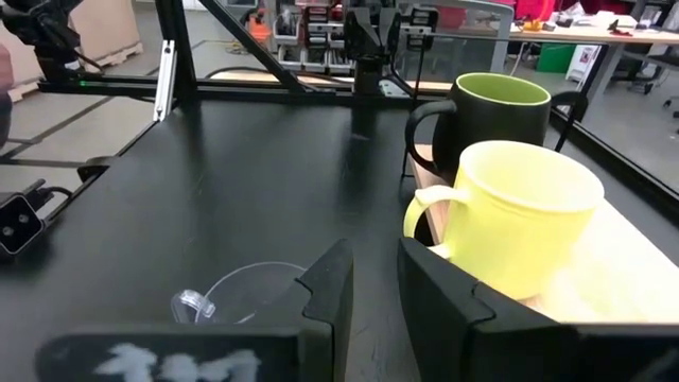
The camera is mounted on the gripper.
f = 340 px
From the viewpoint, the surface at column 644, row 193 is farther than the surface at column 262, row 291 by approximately 149 millimetres.
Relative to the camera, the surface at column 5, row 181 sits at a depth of 1641 millimetres.
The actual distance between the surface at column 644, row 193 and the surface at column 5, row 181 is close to 2339 millimetres.
